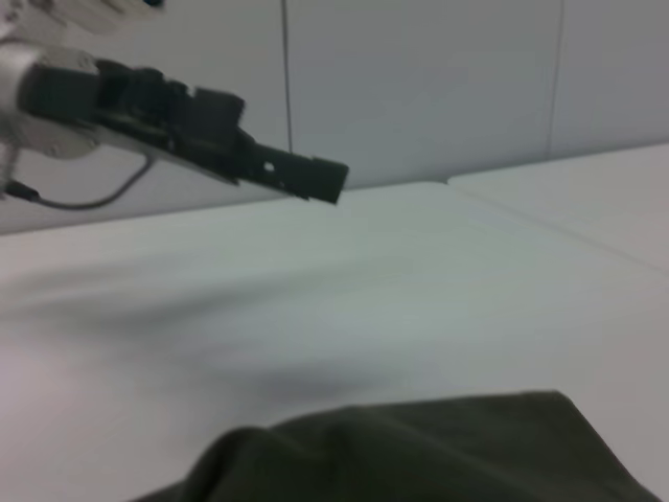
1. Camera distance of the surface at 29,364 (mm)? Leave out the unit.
414
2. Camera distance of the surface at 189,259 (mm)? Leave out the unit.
587
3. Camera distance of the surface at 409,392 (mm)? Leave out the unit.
371
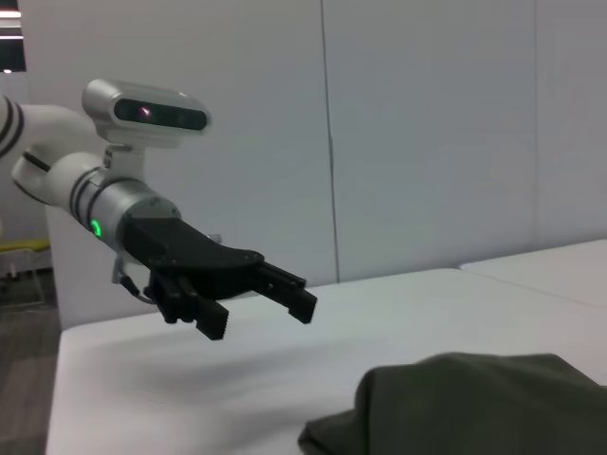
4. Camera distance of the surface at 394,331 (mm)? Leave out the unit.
648
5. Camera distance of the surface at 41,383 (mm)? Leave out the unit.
2525
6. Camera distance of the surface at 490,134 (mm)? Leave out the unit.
971
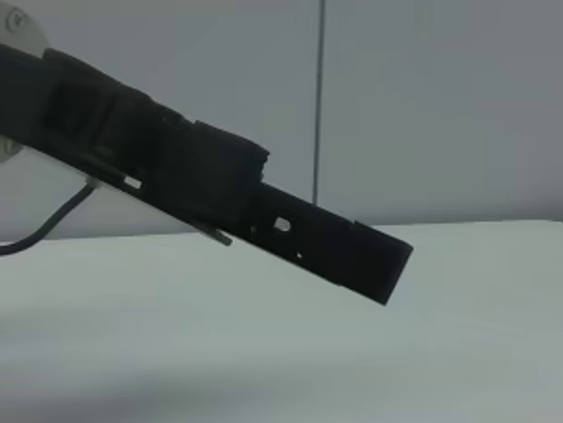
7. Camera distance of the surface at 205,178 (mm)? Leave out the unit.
354
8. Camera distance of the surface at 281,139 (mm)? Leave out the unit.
791
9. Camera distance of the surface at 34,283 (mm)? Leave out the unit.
670
